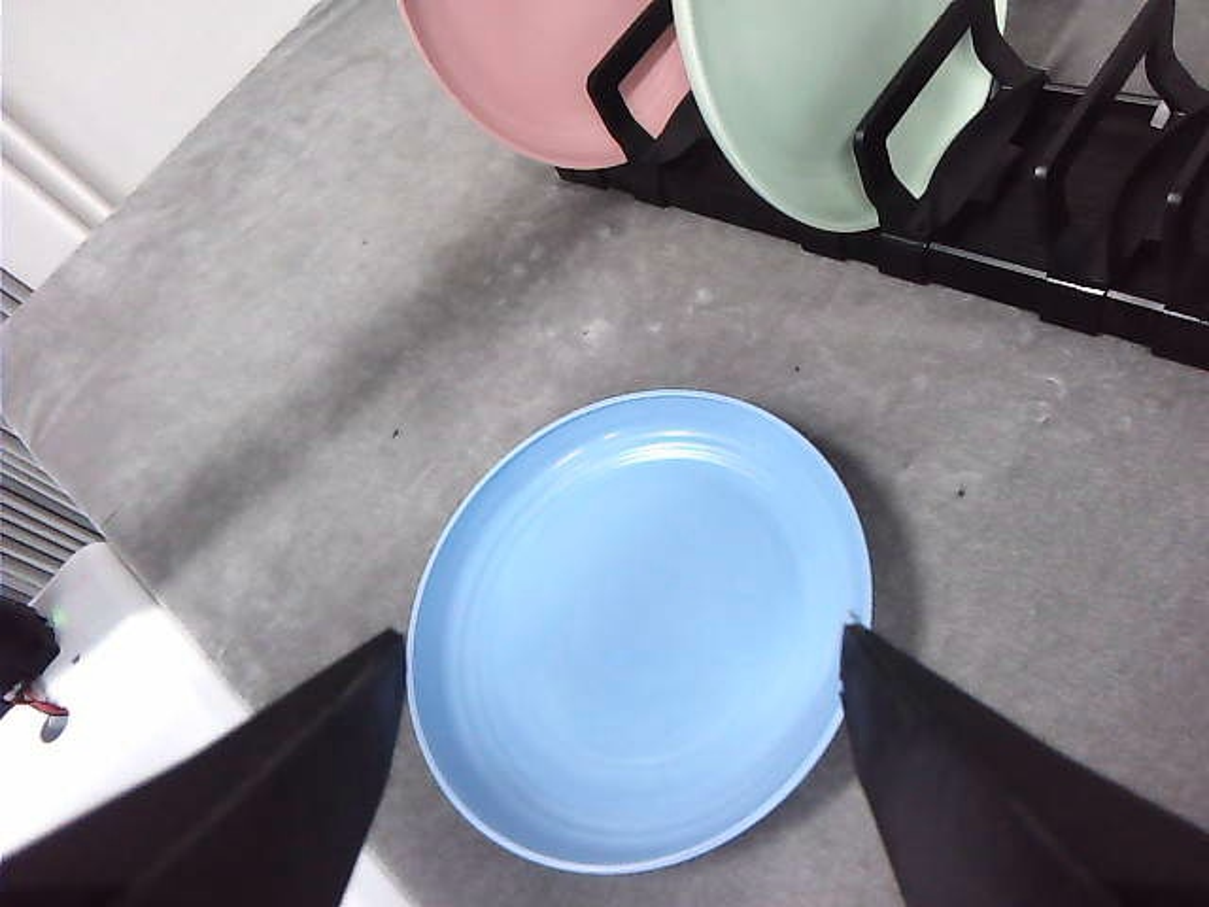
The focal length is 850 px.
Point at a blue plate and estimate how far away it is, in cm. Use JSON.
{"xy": [645, 586], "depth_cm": 36.2}
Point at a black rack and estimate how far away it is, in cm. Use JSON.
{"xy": [1064, 206], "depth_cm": 33.0}
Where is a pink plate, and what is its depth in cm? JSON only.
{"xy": [514, 61], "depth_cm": 47.2}
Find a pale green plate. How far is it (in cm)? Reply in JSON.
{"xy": [786, 74], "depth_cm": 36.5}
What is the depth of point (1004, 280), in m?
0.361
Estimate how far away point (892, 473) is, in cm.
35.3
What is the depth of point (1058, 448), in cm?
33.1
